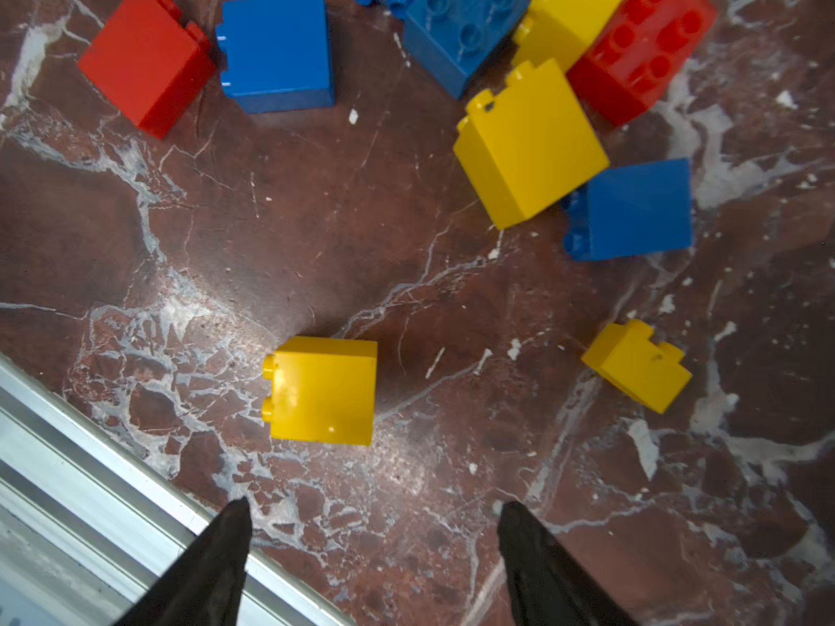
<question>Suppose the blue cube near (631,207) were carried across to the other side of the gripper. Would the gripper then be to the right of it, as the camera sees it?
Options: yes | no</question>
<answer>yes</answer>
<question>If a scanner read this picture from top to bottom, which of the tiny yellow brick near (635,363) or the blue cube near (631,207) would get scanned last?
Options: the blue cube | the tiny yellow brick</question>
<answer>the tiny yellow brick</answer>
<question>A curtain is raised over the photo from its bottom edge. Which of the blue cube near (631,207) or the tiny yellow brick near (635,363) gets covered first?
Options: the tiny yellow brick | the blue cube</question>
<answer>the tiny yellow brick</answer>
<question>If the blue cube near (631,207) were mistakenly moved to exactly where the yellow cube near (322,372) is, would it shift to the right or left?
Options: left | right</question>
<answer>left</answer>
<question>If this photo were mirrored horizontally, would the tiny yellow brick near (635,363) appear to the right or left of the yellow cube near (322,372)?
Options: left | right</question>
<answer>left</answer>
<question>If only the right half of the picture were kept, would the tiny yellow brick near (635,363) be cropped out?
Options: yes | no</question>
<answer>no</answer>
